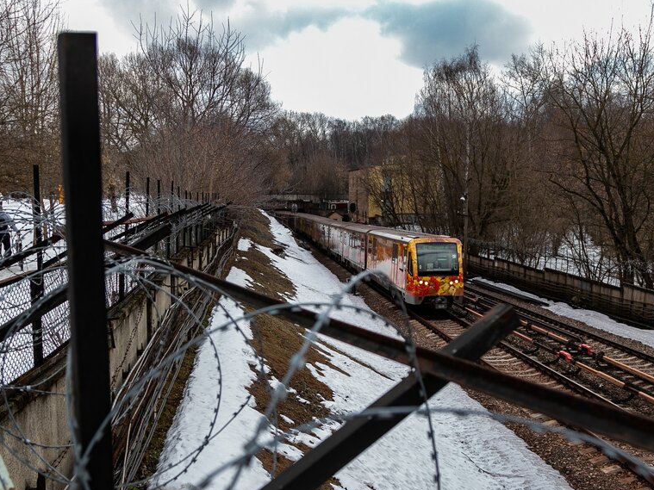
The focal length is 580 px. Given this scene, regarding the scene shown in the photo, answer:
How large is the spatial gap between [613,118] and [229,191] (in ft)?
58.6

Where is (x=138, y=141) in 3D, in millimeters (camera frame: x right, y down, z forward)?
(-11311, -6202, 35725)

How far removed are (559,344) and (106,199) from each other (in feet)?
64.4

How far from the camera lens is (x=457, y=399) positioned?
11.8m

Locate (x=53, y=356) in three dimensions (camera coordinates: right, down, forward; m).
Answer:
(-2.88, 1.18, 6.25)

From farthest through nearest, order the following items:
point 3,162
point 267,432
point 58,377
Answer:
1. point 3,162
2. point 267,432
3. point 58,377

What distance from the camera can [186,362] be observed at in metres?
9.14

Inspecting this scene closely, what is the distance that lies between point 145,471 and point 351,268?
2523 centimetres

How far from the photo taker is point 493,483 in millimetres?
8443

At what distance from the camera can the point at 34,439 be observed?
17.9 feet

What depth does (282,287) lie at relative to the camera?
69.0 feet

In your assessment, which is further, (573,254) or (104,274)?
(573,254)

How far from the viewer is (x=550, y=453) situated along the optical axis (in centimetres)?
912

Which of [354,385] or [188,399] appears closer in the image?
[188,399]

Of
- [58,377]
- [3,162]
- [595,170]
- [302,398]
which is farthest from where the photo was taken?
[595,170]

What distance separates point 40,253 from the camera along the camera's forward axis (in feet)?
17.8

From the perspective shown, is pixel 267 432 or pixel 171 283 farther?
pixel 171 283

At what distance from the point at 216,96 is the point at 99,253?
25.8 metres

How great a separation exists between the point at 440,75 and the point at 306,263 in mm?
14754

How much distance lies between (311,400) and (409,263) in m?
10.2

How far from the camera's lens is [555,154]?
1196 inches

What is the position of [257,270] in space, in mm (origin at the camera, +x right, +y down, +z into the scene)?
(-2542, 972, 21465)

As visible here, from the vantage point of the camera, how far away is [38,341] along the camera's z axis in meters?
5.06
